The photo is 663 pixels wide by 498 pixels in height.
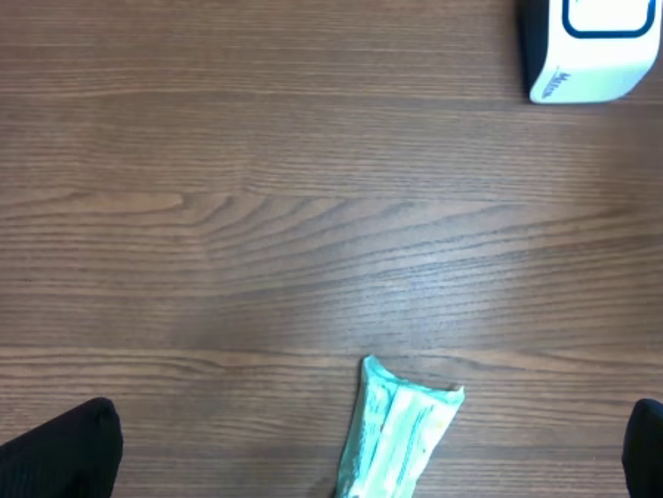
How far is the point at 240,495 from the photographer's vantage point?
1.163 ft

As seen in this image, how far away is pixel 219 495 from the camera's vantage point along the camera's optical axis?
0.35 meters

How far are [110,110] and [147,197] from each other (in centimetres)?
8.2

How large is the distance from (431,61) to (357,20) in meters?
0.07

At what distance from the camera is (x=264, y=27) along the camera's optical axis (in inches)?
16.55

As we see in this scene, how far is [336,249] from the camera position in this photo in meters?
0.39

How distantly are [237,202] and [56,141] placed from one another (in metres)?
0.15

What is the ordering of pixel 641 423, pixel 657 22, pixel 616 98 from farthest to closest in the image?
pixel 616 98, pixel 657 22, pixel 641 423

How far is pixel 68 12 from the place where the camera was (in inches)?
16.67

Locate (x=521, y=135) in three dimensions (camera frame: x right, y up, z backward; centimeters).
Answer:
(16.3, 9.7, -40.2)

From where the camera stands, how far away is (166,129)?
0.41m

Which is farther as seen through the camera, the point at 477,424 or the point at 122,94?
the point at 122,94

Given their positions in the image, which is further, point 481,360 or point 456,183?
point 456,183

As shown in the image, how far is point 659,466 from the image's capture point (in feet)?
0.24

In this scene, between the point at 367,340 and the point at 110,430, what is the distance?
0.951ft

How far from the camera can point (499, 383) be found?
366mm

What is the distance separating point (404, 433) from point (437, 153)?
22.3 centimetres

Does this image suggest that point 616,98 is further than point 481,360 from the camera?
Yes

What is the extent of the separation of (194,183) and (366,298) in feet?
0.55

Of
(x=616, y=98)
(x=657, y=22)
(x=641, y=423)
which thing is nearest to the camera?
(x=641, y=423)

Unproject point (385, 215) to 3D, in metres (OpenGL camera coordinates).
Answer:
(0.045, 0.027, -0.390)

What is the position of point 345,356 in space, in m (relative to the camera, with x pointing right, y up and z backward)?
(0.011, -0.083, -0.371)

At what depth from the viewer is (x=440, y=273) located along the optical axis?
381 millimetres
